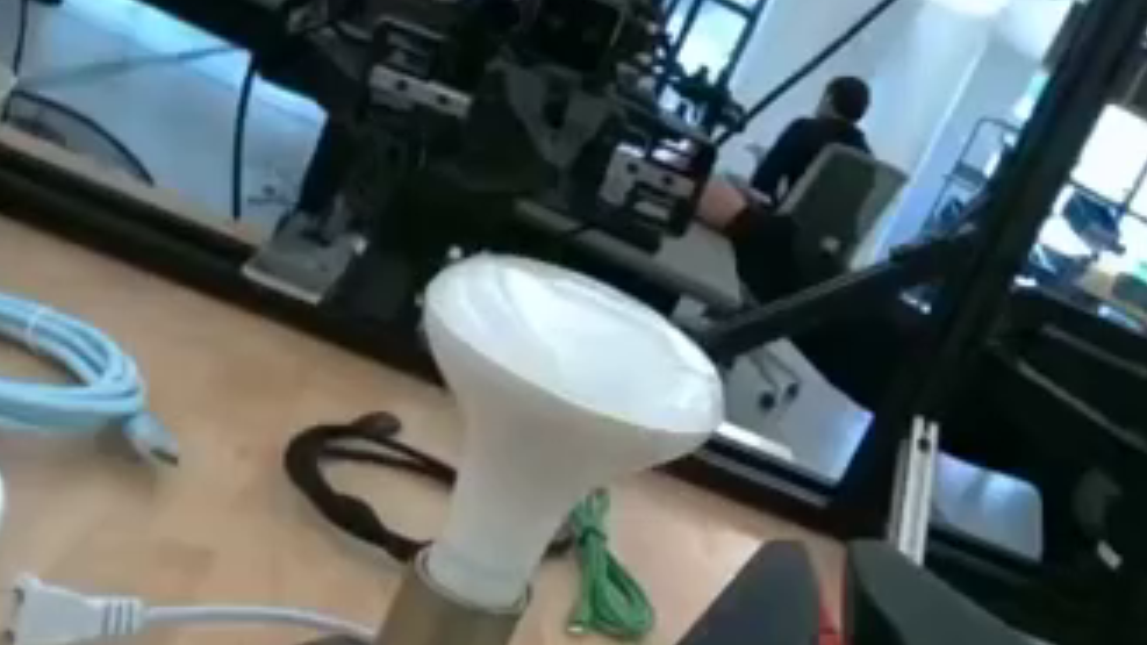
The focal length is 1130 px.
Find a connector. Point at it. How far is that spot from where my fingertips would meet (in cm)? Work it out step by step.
Where the fingertips would meet: at (821, 578), depth ≈ 11.0 cm
Connector: at (67, 618), depth ≈ 35.1 cm
Ahead = object depth - fingertip depth = 35.1 - 11.0 = 24.1 cm
Right of the fingertips ≈ -21.3 cm
Down from the fingertips ≈ 5.5 cm
Total distance = sqrt(ahead^2 + right^2 + down^2) = sqrt(24.1^2 + (-21.3)^2 + 5.5^2) = 32.6 cm
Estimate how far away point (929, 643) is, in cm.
8.2
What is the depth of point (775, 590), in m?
0.092
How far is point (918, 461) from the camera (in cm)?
77.3
